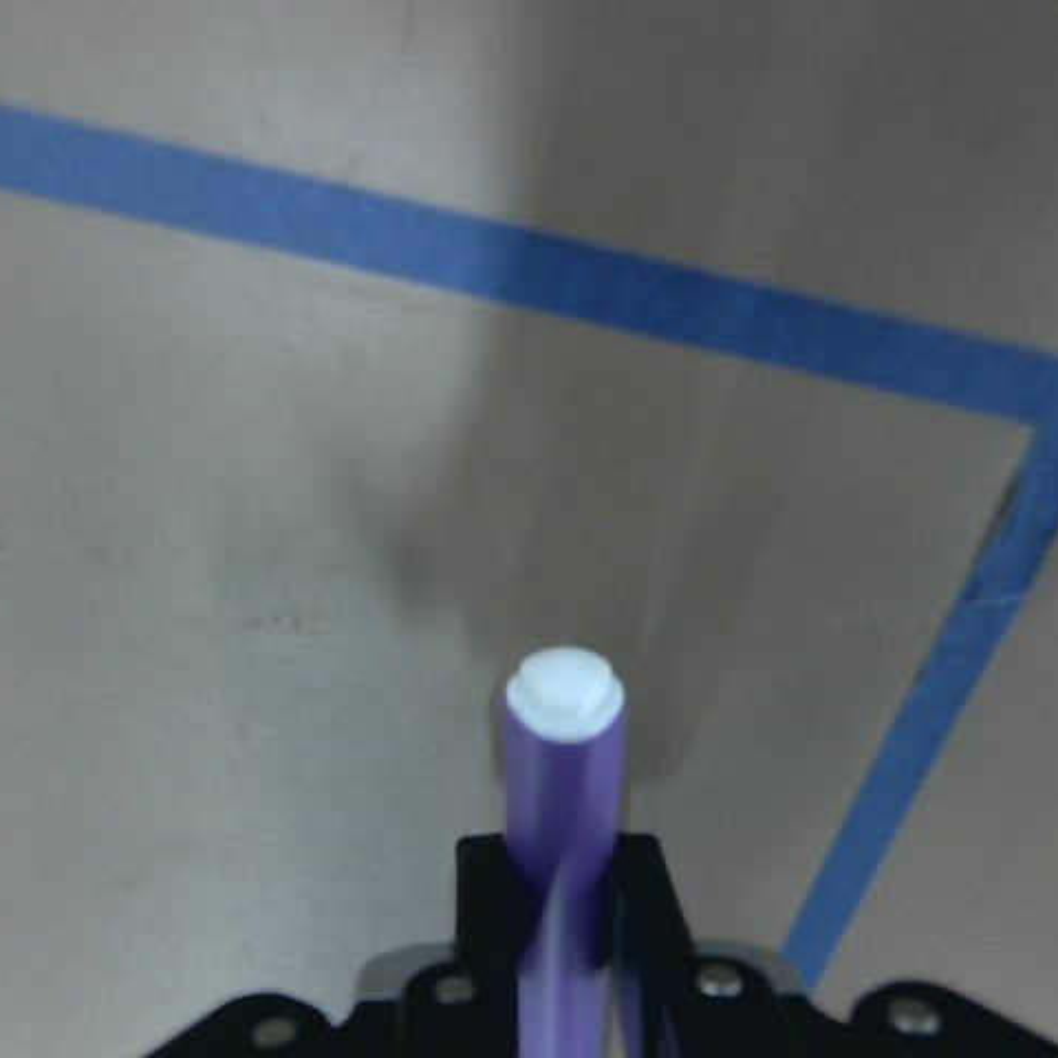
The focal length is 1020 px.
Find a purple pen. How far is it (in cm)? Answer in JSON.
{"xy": [563, 693], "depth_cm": 12.9}
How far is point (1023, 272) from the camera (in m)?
0.13
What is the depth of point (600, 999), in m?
0.16
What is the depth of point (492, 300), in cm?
13.5
